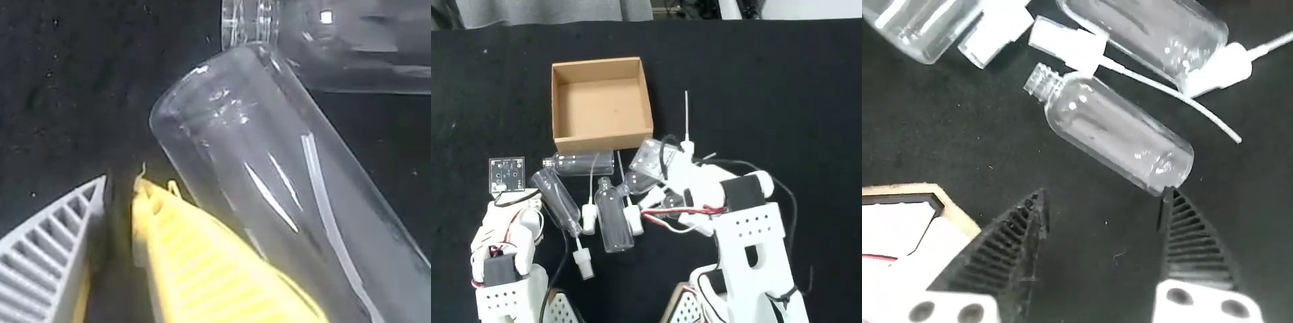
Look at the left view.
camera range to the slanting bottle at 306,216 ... 14.0 centimeters
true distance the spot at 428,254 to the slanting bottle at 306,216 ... 5.1 centimeters
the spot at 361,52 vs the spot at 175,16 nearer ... The spot at 361,52
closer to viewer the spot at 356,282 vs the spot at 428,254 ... The spot at 356,282
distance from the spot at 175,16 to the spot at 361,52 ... 6.6 centimeters
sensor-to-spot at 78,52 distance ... 18.8 centimeters
